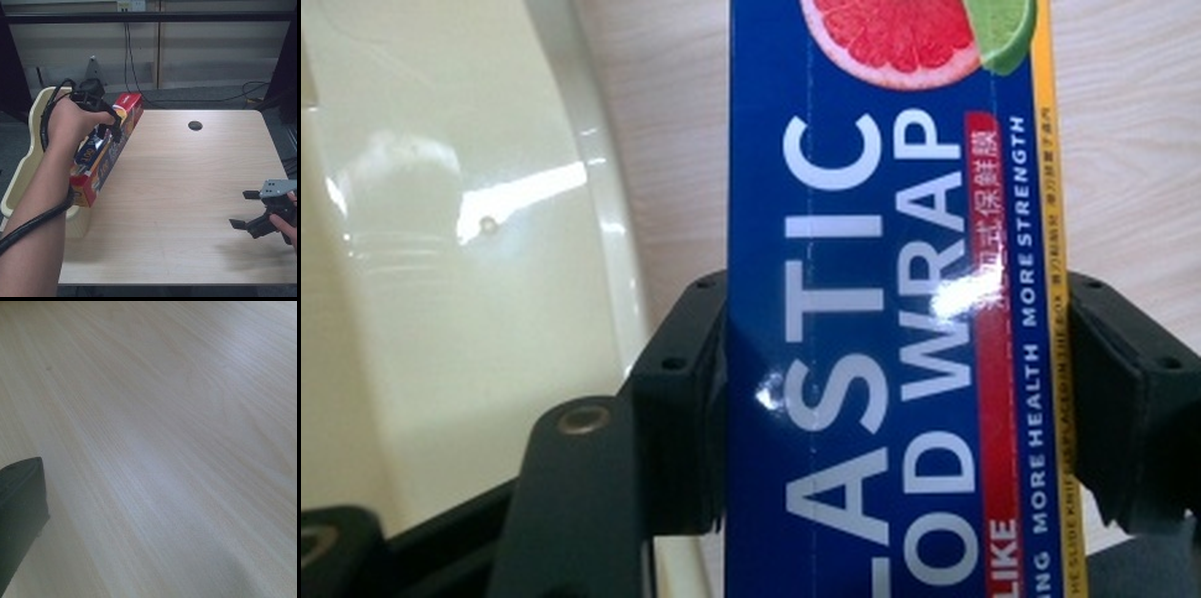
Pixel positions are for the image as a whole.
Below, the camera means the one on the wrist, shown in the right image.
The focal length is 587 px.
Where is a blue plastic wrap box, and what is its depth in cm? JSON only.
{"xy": [884, 287], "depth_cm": 8.6}
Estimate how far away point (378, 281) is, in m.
0.29
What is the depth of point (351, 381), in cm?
27.4
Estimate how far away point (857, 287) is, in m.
0.09
